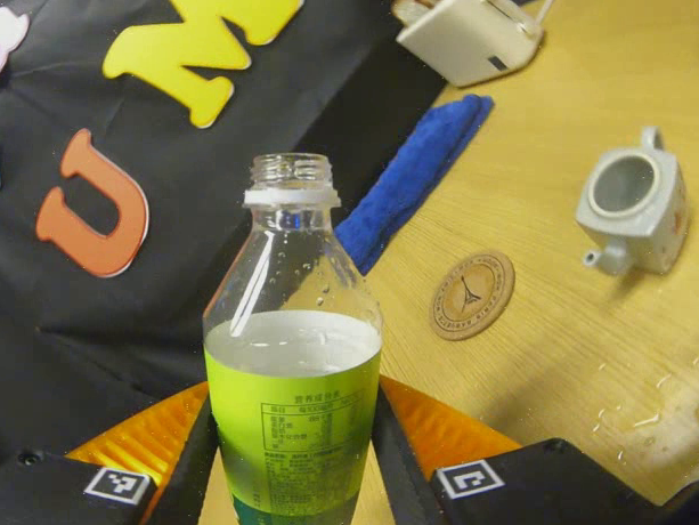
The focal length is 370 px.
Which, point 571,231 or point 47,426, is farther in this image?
point 47,426

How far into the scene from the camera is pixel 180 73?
1.654 ft

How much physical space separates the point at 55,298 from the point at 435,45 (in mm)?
961

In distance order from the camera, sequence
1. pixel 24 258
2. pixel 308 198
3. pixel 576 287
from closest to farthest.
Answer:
1. pixel 308 198
2. pixel 576 287
3. pixel 24 258

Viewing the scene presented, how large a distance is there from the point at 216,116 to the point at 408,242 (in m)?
0.409

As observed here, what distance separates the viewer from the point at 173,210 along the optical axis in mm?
606

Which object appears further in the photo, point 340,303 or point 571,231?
point 571,231

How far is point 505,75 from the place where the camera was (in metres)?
0.448

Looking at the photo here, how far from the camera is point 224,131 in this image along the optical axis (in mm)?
565

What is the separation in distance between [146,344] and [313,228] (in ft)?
2.615

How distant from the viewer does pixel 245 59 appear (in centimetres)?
51.3

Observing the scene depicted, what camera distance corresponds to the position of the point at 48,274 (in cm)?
60.8

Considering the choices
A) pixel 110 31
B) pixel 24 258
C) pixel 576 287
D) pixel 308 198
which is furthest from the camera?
pixel 24 258

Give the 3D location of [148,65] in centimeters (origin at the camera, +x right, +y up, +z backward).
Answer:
(-35.0, 40.3, -48.4)

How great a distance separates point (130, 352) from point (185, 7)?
2.814ft

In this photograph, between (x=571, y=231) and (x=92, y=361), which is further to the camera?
(x=92, y=361)

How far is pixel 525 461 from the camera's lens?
0.228 ft

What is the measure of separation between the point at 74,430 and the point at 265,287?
0.812 metres

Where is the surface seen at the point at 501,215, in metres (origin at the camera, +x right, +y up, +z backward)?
(0.158, 0.051, -0.347)

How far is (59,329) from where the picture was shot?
0.637 meters

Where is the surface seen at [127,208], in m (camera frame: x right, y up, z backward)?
(-0.426, 0.113, -0.592)

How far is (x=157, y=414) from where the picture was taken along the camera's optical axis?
96mm

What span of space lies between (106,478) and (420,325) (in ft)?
1.105
